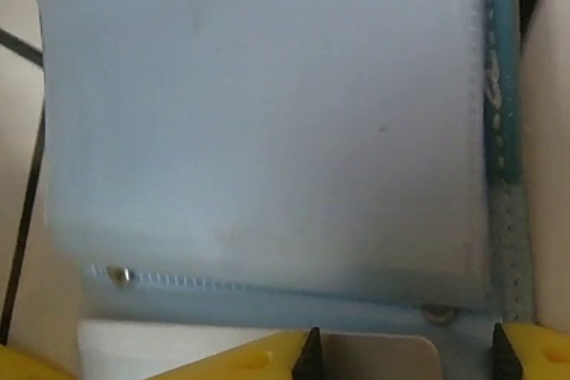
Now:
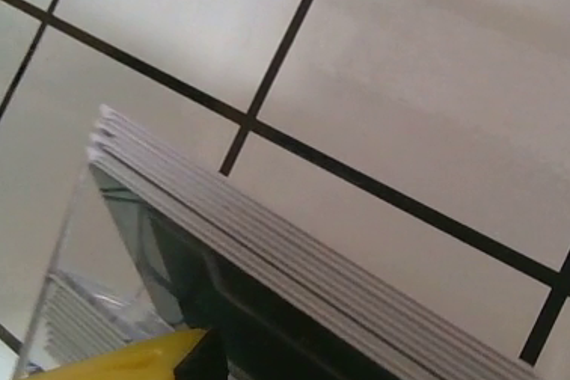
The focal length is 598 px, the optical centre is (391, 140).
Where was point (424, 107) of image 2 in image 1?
out of view
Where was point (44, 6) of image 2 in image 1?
out of view
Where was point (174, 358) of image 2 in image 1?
on the gripper
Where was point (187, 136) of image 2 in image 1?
out of view
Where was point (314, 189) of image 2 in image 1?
out of view
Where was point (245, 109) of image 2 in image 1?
out of view
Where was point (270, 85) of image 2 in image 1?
out of view
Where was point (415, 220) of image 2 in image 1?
out of view
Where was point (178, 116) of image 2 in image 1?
out of view
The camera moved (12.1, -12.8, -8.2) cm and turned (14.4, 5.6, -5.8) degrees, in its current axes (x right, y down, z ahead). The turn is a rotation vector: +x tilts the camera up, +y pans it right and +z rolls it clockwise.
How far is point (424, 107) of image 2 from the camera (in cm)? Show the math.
In image 1: out of view, so can't triangulate
Estimated depth ≈ 16.0 cm
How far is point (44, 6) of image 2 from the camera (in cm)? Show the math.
In image 1: out of view, so can't triangulate
Estimated depth ≈ 21.8 cm
